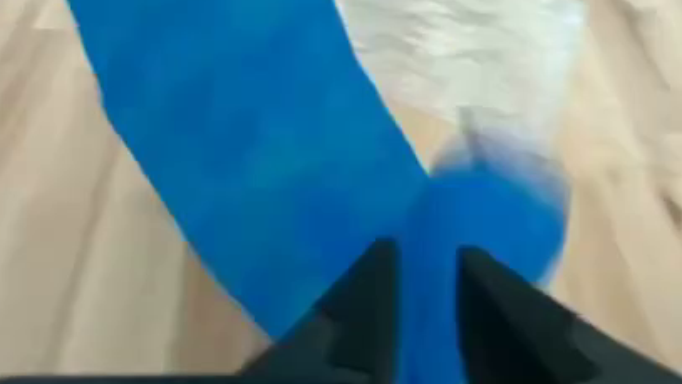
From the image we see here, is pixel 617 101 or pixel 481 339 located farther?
pixel 617 101

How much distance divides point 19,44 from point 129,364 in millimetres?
253

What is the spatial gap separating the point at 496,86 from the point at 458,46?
0.05 m

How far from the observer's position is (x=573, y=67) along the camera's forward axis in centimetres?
42.0

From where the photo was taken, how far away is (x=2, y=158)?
334 mm

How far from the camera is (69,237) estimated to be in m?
0.31

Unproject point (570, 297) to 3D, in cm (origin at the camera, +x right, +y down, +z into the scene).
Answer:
(13.3, 6.1, 30.6)

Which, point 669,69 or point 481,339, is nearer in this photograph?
point 481,339

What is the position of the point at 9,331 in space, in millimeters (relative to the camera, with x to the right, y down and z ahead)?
(-162, 68, 277)

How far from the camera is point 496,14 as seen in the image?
0.45 metres

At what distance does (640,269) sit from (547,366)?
1.000 ft

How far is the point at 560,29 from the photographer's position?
44.7cm

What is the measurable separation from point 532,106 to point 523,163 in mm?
57

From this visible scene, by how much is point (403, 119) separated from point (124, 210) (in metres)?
0.19

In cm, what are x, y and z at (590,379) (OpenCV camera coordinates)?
(2.7, 2.0, 5.7)

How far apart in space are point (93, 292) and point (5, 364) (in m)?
0.05

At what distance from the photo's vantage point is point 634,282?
314 mm

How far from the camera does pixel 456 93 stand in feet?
1.29

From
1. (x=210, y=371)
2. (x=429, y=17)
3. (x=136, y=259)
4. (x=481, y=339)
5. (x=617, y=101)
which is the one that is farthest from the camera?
(x=429, y=17)

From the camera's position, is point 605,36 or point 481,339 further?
point 605,36

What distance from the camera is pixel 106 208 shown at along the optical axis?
0.32 m

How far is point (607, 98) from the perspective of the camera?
404 millimetres

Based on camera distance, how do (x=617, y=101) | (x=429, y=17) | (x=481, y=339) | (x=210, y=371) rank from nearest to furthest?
(x=481, y=339) < (x=210, y=371) < (x=617, y=101) < (x=429, y=17)
